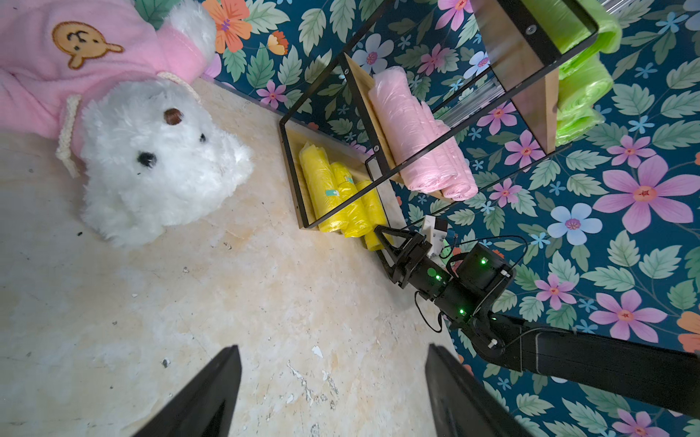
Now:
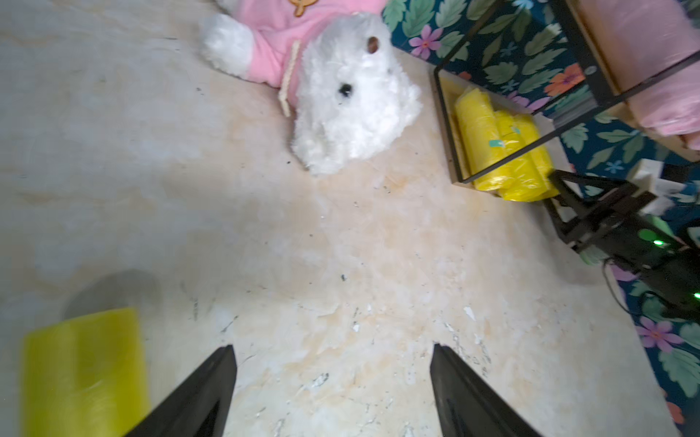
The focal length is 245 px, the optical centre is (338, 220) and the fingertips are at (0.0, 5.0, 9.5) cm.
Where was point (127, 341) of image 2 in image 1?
out of view
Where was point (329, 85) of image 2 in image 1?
[122, 151]
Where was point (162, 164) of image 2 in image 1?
out of view
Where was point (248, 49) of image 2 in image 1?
out of view
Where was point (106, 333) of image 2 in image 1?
out of view
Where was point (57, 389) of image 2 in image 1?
out of view
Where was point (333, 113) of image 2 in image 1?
[132, 182]
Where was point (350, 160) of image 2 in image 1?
[168, 226]
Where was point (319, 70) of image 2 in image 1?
[107, 135]
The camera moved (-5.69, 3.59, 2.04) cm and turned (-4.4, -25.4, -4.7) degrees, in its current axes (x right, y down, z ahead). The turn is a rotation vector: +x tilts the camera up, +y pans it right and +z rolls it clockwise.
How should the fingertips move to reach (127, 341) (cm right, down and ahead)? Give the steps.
Same point in image 1: out of view, so can't triangulate
Estimated depth: about 14.2 cm
Right of the camera: about -12.2 cm
Down from the camera: about 6.6 cm
Offset = (right, down, depth) - fingertips = (-12.2, 6.6, 14.2) - (0.0, 5.0, 9.5) = (-12.2, 1.6, 4.7) cm
Between the fingers? no
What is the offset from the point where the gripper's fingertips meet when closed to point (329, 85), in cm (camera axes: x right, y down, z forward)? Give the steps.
Same point in image 1: (122, 151)
Lens distortion: small
Corrected for the turn = (122, 151) rotated by (4.4, 25.4, 4.7) degrees = (270, 137)
Shift in x = 270 - 329 = -59 px
Pixels from centre = 270 - 338 = -68 px
Depth = (focal length * move right - pixels from centre * move ahead) / shift = (245 * (-5.69) - (-68) * 2.04) / (-59) = (-1394.05 - (-138.72)) / (-59) = -1255.33 / (-59) = 21.3 cm
Right of the camera: about -0.8 cm
Down from the camera: about -11.1 cm
Offset = (right, down, depth) - fingertips = (-0.8, -11.1, 21.3) - (0.0, 5.0, 9.5) = (-0.8, -16.1, 11.8) cm
Between the fingers? no
